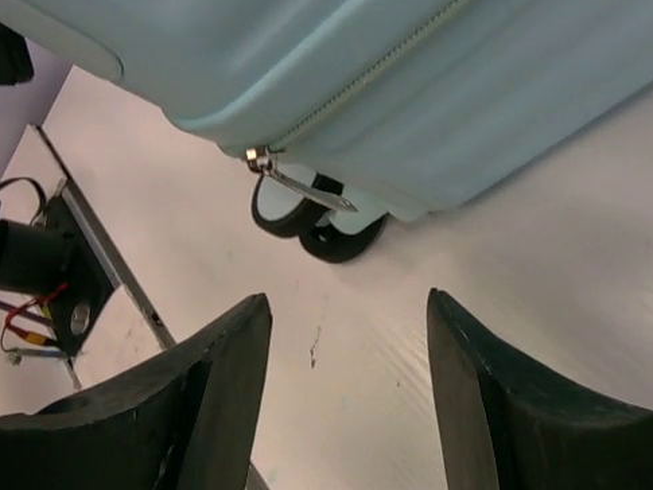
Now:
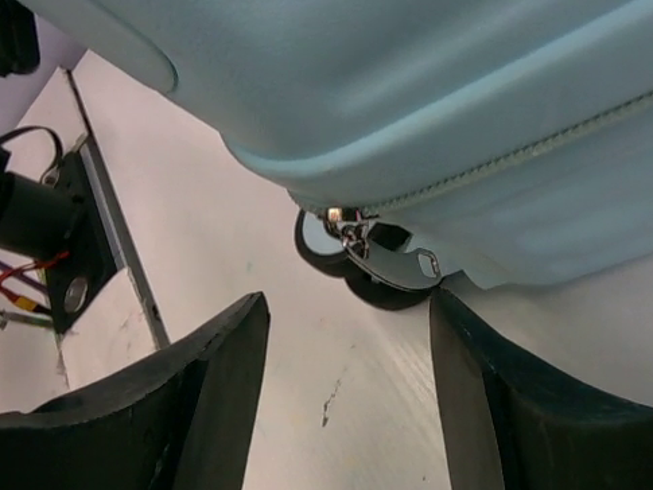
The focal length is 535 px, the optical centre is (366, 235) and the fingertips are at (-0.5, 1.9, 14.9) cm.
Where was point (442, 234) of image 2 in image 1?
[345, 167]
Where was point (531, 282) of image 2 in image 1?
[441, 207]
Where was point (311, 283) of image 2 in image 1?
[278, 253]
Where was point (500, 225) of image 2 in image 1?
[387, 153]
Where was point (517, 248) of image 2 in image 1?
[415, 174]
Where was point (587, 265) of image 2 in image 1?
[481, 182]
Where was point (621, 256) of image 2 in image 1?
[507, 167]
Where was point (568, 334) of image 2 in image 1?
[490, 258]
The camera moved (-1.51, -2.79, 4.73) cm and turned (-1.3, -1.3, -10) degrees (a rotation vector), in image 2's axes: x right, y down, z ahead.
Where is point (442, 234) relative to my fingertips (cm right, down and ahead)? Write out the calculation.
In image 1: (345, 167)
Lens distortion: small
Corrected for the turn = (345, 167) rotated by (1.3, 1.3, 10) degrees = (370, 153)
Parallax in y = 153 - 234 = -81 px
Pixels from centre = 153 - 235 = -82 px
Depth = (focal length · move down - pixels from centre · move ahead) / parallax = (535 · (-2.79) - (-82) · 4.73) / (-81) = (-1492.65 - (-387.86)) / (-81) = -1104.79 / (-81) = 13.6 cm
Right of the camera = (x - centre x) · depth / focal length = (442 - 366) · 13.6 / 535 = 1.9 cm
Down from the camera = (y - centre y) · depth / focal length = (234 - 235) · 13.6 / 535 = 0.0 cm
From the fingertips = (right, down, depth) - fingertips = (1.9, 0.0, 13.6) - (-0.5, 1.9, 14.9) = (2.4, -1.9, -1.3) cm
Between the fingers? no
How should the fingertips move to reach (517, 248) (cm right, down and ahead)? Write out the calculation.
In image 1: (415, 174)
Lens distortion: small
Corrected for the turn = (415, 174) rotated by (1.3, 1.3, 10) degrees = (438, 172)
Parallax in x = 438 - 517 = -79 px
Pixels from centre = 438 - 366 = 72 px
Depth = (focal length · move right - pixels from centre · move ahead) / parallax = (535 · (-1.51) - 72 · 4.73) / (-79) = (-807.85 - 340.56) / (-79) = -1148.41 / (-79) = 14.5 cm
Right of the camera = (x - centre x) · depth / focal length = (517 - 366) · 14.5 / 535 = 4.1 cm
Down from the camera = (y - centre y) · depth / focal length = (248 - 235) · 14.5 / 535 = 0.4 cm
From the fingertips = (right, down, depth) - fingertips = (4.1, 0.4, 14.5) - (-0.5, 1.9, 14.9) = (4.6, -1.5, -0.4) cm
Between the fingers? maybe
